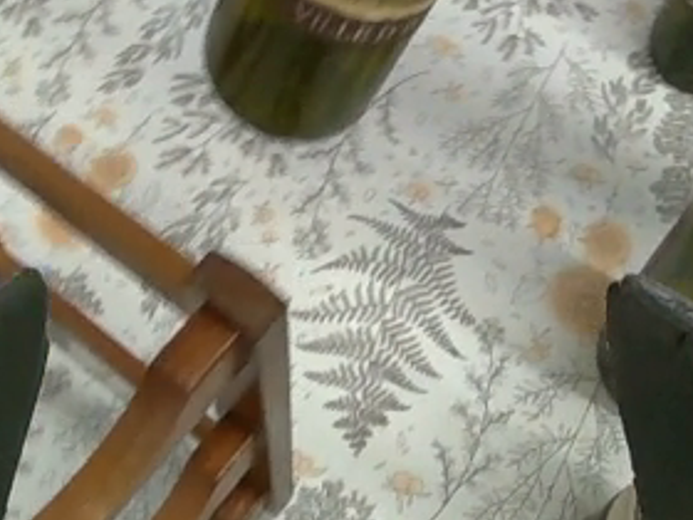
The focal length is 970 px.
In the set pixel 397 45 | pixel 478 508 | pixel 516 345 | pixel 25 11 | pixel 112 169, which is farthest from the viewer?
pixel 25 11

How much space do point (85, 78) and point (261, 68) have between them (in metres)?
0.334

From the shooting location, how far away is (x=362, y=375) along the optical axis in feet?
1.819

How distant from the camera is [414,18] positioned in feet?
1.041

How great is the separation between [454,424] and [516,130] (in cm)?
20.1

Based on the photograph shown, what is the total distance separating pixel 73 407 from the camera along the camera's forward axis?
541 millimetres

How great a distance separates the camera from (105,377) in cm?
54.8

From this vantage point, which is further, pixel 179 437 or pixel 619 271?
pixel 619 271

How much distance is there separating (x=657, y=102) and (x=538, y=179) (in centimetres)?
10.6

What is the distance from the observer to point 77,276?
57.3 cm

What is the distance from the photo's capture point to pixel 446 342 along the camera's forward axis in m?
0.564

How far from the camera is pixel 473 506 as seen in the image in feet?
1.726

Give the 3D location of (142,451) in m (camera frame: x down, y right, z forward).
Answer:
(0.055, -0.059, 0.286)

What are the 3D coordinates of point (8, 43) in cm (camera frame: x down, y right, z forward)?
(-14.8, -23.1, 64.4)

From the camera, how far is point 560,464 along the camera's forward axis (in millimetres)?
538

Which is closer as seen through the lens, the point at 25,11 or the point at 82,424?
the point at 82,424

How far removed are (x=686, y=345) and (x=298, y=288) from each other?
46.2 centimetres

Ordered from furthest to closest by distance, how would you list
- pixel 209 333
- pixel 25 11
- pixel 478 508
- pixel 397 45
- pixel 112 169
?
pixel 25 11 → pixel 112 169 → pixel 478 508 → pixel 397 45 → pixel 209 333

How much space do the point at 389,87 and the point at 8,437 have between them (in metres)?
0.528

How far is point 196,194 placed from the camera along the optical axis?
60.0 centimetres

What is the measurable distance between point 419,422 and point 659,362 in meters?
0.423

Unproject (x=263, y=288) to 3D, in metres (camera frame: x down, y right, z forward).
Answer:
(0.008, -0.024, 0.280)

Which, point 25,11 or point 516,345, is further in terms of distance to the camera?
point 25,11
